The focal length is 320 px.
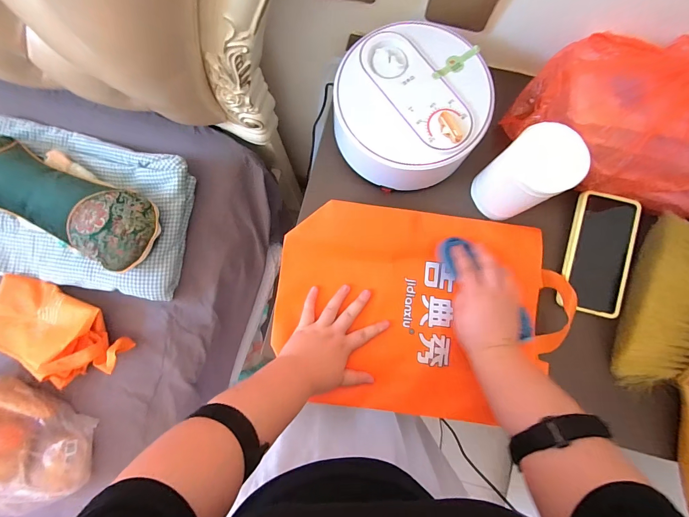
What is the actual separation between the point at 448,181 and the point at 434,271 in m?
0.136

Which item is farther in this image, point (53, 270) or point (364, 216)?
point (53, 270)

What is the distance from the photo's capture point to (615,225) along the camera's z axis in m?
0.474

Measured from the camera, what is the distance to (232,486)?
26.9cm

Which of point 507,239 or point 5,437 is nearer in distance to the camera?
point 507,239

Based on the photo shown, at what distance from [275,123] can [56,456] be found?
29.35 inches

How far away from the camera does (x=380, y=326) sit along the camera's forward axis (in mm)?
449

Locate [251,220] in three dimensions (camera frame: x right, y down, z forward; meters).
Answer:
(-0.208, -0.085, 0.726)

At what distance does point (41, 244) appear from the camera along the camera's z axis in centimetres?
65.9

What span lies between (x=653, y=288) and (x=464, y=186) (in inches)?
10.80

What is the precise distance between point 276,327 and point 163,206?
36.4 cm

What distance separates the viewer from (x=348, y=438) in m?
0.529

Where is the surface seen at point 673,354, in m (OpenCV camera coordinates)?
(0.425, 0.125, 0.418)

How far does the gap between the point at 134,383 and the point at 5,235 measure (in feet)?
1.302

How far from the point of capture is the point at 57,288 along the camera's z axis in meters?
0.658

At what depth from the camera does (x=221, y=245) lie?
694 millimetres

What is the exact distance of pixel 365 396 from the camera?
17.09 inches

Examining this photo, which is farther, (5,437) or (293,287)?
(5,437)

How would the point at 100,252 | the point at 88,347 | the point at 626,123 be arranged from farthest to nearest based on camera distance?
the point at 88,347 > the point at 100,252 > the point at 626,123

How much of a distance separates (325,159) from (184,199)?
13.13 inches

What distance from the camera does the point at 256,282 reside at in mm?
773

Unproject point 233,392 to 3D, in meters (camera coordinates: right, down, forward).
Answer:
(-0.111, 0.134, 0.325)

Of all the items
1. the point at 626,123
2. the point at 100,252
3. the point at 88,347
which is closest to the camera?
the point at 626,123
